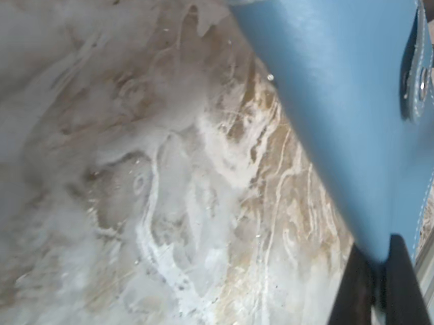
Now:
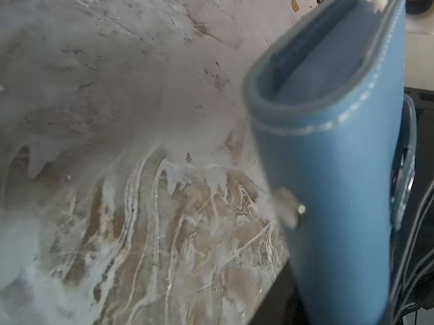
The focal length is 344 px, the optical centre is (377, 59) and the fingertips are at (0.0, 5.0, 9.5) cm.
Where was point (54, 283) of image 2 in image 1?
[220, 136]
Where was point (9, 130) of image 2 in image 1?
out of view
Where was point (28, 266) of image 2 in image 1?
[200, 116]
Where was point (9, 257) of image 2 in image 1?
[186, 104]
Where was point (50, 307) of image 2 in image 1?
[217, 156]
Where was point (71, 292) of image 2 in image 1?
[233, 147]
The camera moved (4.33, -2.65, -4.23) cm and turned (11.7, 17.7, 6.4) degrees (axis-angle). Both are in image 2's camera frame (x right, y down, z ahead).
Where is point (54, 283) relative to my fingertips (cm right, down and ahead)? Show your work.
Match in image 1: (220, 136)
Lens distortion: small
With the camera's turn undone = (220, 136) rotated by (-11.7, -17.7, -6.4) degrees = (60, 275)
Shift in y = 275 − 283 = -8 px, too small to triangulate
Depth ≈ 20.4 cm
Right of the camera ≈ -19.3 cm
Down from the camera ≈ 12.4 cm
From the fingertips = (right, down, depth) − fingertips = (-19.3, 12.4, 20.4) − (0.0, 5.0, 9.5) = (-19.3, 7.4, 10.9) cm
If I closed now, would that point be between the fingertips? no
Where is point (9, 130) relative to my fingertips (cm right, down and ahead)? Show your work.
Match in image 1: out of view, so can't triangulate
Depth ≈ 22.1 cm
Right of the camera ≈ -23.7 cm
Down from the camera ≈ 4.2 cm
From the fingertips = (right, down, depth) − fingertips = (-23.7, 4.2, 22.1) − (0.0, 5.0, 9.5) = (-23.7, -0.8, 12.6) cm
If I closed now, would that point be between the fingertips? no
